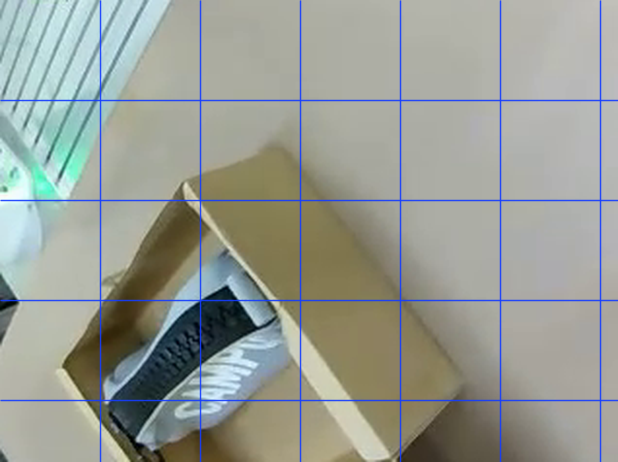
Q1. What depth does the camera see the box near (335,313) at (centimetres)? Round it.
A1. about 37 cm

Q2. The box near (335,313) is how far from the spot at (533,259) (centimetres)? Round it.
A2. about 11 cm

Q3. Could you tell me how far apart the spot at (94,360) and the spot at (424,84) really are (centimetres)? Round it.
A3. about 34 cm

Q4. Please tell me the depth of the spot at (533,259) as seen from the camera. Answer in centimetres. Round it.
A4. about 36 cm

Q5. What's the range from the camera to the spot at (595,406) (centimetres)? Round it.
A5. about 36 cm

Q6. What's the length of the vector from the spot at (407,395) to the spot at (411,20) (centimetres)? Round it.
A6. about 20 cm

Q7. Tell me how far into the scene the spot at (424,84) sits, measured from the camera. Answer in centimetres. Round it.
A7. about 36 cm

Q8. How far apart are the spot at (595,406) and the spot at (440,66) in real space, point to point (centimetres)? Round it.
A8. about 20 cm

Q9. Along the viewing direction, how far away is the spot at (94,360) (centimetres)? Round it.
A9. about 53 cm

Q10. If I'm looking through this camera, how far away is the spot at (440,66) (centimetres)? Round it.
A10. about 36 cm

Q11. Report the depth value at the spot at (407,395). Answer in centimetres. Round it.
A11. about 37 cm

